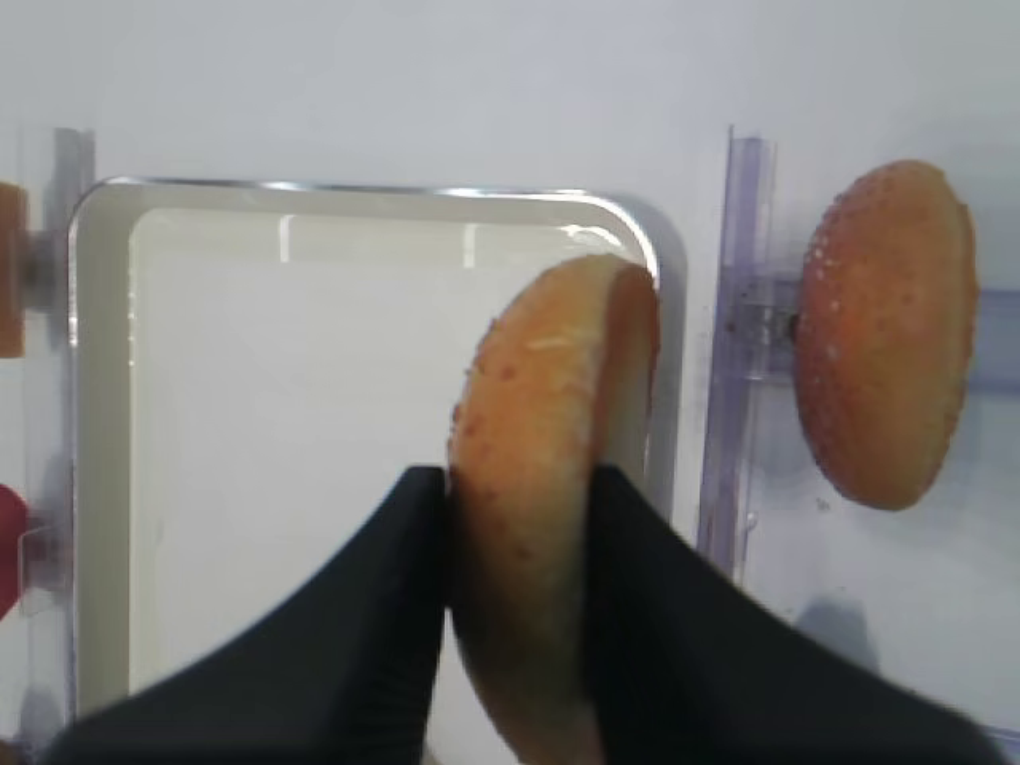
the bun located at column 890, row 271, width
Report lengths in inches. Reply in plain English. Measured across, the bun located at column 890, row 271 comes to 1.8 inches.
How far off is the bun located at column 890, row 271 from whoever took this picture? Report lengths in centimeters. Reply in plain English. From the lens, the bun located at column 890, row 271 is about 18.5 centimeters away.
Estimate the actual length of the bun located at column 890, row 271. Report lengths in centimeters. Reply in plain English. The estimated length of the bun located at column 890, row 271 is 8.9 centimeters.
